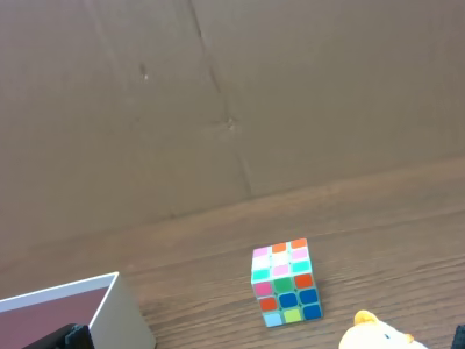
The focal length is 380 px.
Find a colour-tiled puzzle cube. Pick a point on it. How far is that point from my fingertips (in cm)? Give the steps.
Where the fingertips would meet: at (265, 346), depth ~ 9.5 cm
Colour-tiled puzzle cube: at (284, 284), depth ~ 34.0 cm
Forward = object depth - fingertip depth = 34.0 - 9.5 = 24.5 cm
Right of the fingertips ~ 1.6 cm
Down from the fingertips ~ 3.4 cm
Distance = sqrt(forward**2 + right**2 + down**2) = sqrt(24.5**2 + 1.6**2 + 3.4**2) = 24.8 cm
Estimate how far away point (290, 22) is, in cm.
51.8
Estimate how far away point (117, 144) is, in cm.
61.0
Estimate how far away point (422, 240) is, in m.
0.422
